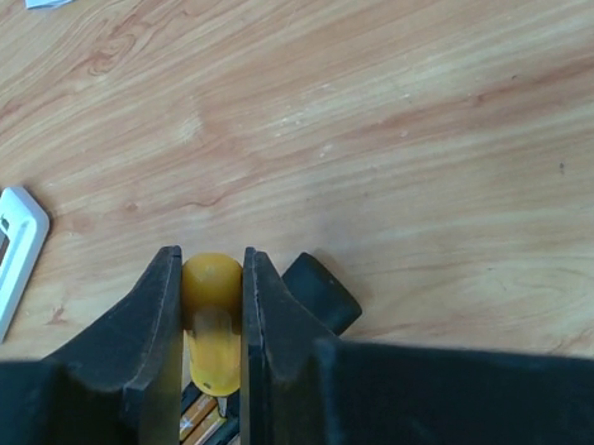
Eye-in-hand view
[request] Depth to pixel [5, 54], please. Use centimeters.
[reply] about 38.3 centimeters
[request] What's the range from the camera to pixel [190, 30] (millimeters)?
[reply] about 301 millimeters
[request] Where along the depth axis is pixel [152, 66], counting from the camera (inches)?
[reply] about 12.5 inches
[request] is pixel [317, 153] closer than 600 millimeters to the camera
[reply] yes
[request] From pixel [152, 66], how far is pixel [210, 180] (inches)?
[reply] about 3.2 inches
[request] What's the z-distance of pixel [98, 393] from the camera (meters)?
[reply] about 0.043 meters
